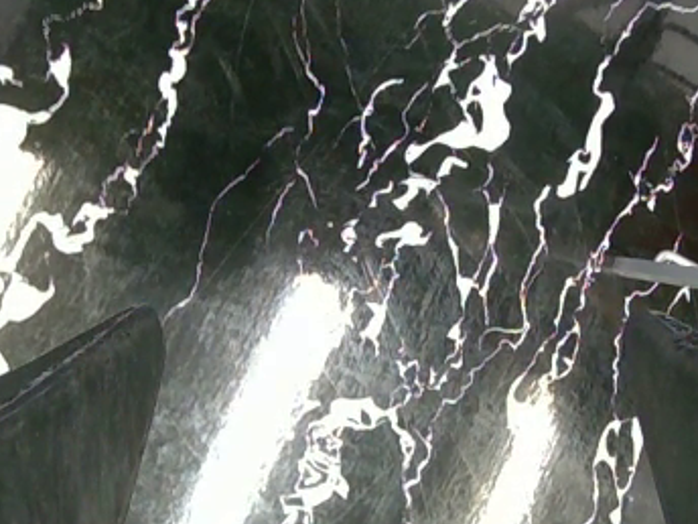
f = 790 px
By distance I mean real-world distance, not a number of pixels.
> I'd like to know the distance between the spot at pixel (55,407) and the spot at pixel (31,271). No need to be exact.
209 millimeters.
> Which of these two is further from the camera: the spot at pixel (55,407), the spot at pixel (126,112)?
The spot at pixel (126,112).
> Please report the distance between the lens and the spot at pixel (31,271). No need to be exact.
299 millimeters.
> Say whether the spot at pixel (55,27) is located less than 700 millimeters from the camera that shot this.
Yes.
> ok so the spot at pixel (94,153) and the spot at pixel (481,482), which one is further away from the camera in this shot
The spot at pixel (481,482).
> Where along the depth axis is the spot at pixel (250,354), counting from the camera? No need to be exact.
322 millimeters.
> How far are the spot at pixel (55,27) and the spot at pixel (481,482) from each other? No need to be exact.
256 millimeters.
